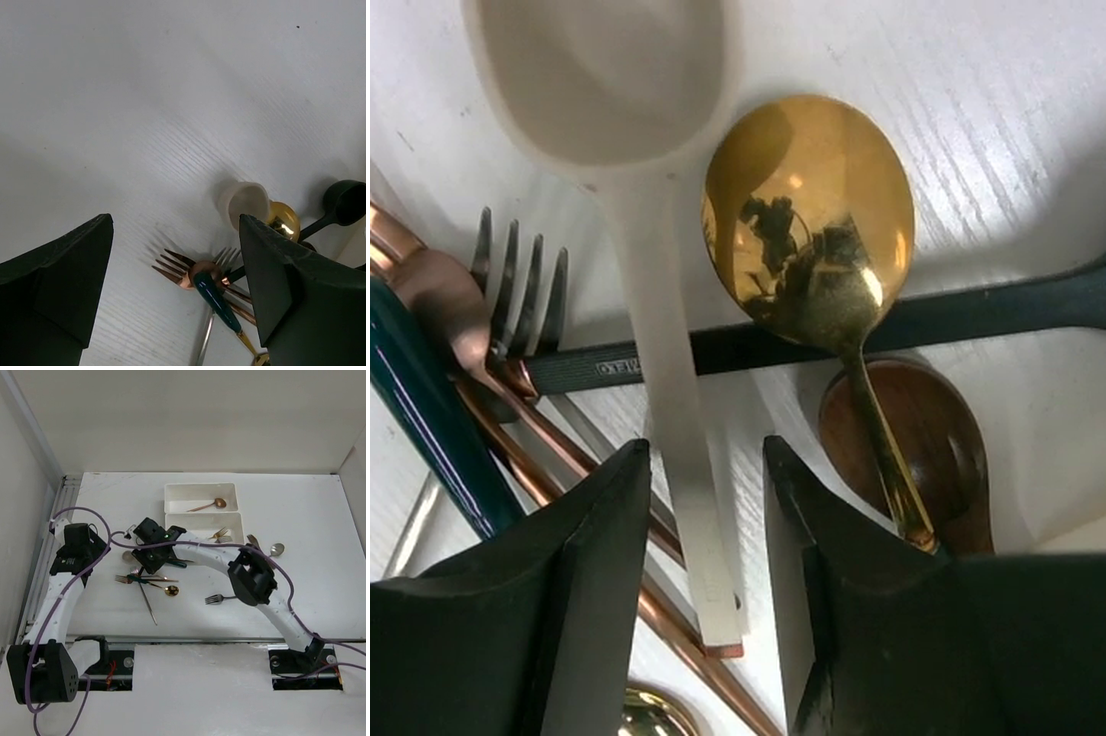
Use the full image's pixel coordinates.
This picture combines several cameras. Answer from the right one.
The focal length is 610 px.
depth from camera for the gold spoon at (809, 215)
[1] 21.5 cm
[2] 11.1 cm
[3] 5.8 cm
2
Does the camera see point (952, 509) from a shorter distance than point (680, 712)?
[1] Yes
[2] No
1
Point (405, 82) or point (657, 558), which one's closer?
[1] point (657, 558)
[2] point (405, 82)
2
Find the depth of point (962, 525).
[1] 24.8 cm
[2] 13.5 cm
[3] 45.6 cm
2
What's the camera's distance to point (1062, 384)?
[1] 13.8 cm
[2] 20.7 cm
1
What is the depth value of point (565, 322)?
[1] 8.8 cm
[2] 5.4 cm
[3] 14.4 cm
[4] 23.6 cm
3
